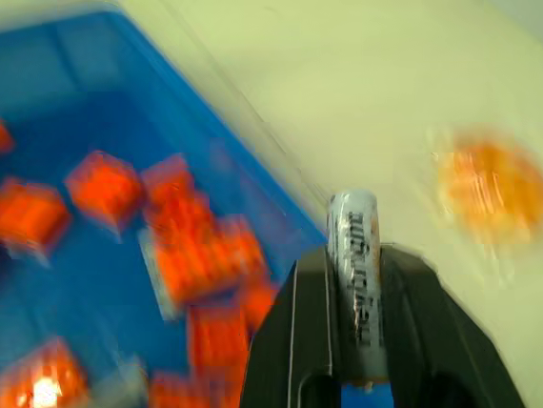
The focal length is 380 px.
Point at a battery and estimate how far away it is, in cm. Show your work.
Pixel: (352, 224)
Edges: (350, 190), (361, 384)
Size in pixels = sqrt((361 - 350)^2 + (384 - 190)^2) = 194 px
Actual size ≈ 4.3 cm
Distance = focal length * actual size / size in pixels = 380 * 4.3 / 194 = 8.4 cm
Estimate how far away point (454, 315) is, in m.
0.07
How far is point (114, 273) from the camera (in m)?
0.22
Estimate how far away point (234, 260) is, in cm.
22.1
